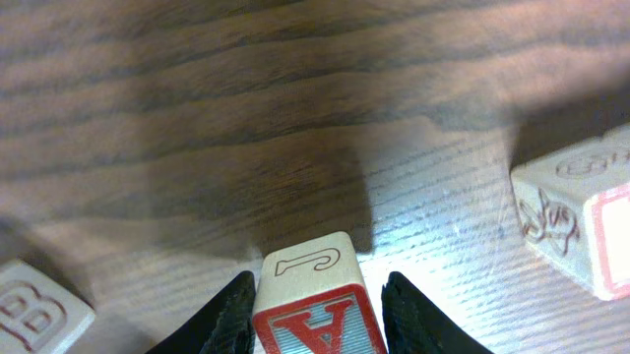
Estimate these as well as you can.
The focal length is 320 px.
### If the cube at (572, 185) were moved farther out on its current side of the gripper, which way would it go in the image, right or left?
Right

### If a robot mixed up left and right and fetched what it thought was the right one of the block at (313, 313) and the cube at (572, 185) in this image, which would it bring, the block at (313, 313) or the cube at (572, 185)?
The block

